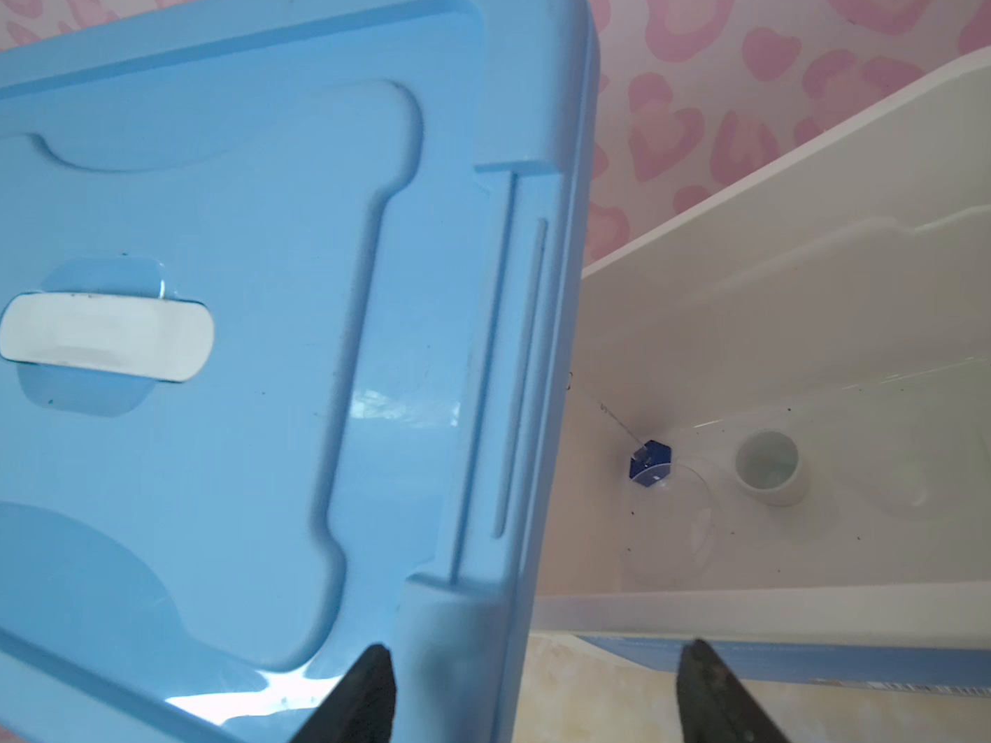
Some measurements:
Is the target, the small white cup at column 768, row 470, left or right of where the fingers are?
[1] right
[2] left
1
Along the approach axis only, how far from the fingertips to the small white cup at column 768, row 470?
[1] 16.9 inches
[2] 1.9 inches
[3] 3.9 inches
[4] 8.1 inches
4
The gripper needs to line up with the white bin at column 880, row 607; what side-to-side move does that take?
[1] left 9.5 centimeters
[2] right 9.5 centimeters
2
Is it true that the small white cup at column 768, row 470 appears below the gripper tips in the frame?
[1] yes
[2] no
2
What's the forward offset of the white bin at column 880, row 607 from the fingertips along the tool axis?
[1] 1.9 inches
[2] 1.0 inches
2
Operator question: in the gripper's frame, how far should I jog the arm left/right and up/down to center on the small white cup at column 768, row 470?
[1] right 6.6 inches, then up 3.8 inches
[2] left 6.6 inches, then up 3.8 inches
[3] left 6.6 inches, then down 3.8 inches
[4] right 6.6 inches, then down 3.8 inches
4
